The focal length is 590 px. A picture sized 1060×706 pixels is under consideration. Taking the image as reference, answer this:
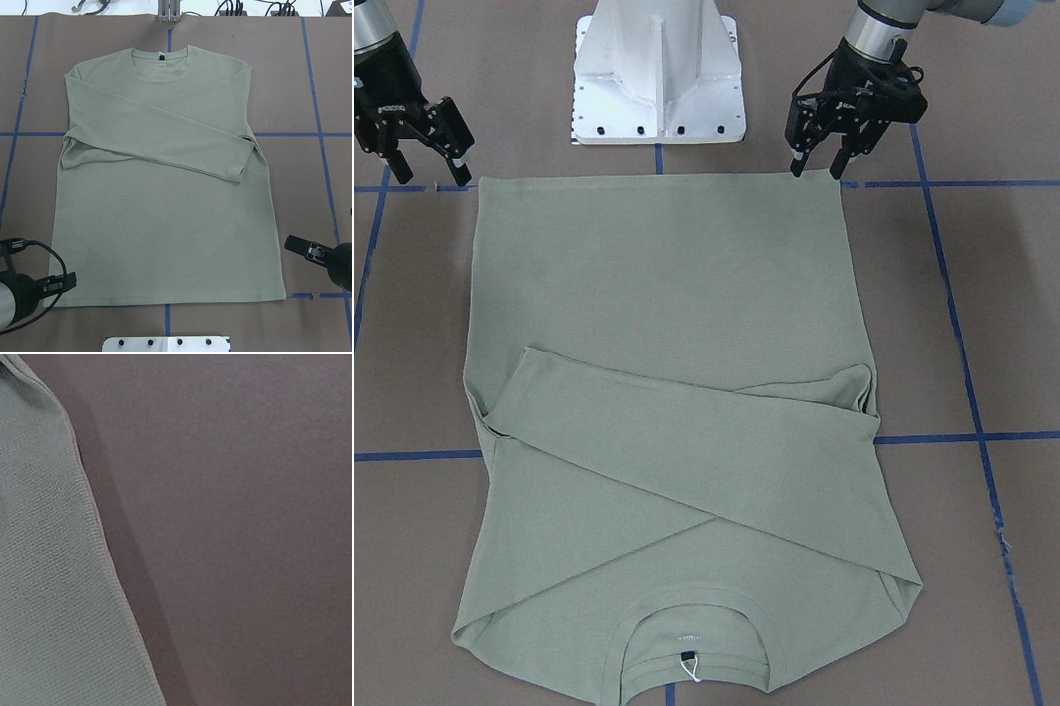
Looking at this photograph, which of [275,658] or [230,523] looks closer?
[275,658]

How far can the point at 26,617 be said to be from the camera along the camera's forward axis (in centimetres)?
29.5

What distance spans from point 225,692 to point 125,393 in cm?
16.5

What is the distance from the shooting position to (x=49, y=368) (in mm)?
340

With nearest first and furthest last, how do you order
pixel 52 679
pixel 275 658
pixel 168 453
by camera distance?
1. pixel 275 658
2. pixel 52 679
3. pixel 168 453

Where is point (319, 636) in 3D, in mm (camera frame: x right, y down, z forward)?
(62, 46, 257)

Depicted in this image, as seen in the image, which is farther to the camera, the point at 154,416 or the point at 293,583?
the point at 154,416

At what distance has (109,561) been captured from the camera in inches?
11.46

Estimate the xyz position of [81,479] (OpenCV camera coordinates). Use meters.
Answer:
(-0.049, -0.026, 0.305)

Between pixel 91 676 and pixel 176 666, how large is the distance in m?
0.042

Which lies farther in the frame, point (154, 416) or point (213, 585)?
point (154, 416)

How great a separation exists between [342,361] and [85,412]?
0.134 metres

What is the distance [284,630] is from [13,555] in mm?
145

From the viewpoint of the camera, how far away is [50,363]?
13.41 inches

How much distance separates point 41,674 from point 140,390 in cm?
15.8

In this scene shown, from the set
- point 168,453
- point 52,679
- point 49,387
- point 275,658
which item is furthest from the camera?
point 49,387

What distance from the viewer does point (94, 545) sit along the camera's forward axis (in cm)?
29.6

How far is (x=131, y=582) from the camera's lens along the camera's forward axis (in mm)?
287

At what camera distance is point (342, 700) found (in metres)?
0.247

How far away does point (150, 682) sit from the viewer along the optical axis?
26.4 centimetres

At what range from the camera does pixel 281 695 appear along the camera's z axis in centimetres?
25.4

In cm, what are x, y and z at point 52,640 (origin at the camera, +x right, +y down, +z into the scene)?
(-6.1, 5.5, 28.8)

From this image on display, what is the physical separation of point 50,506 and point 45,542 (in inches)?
0.77
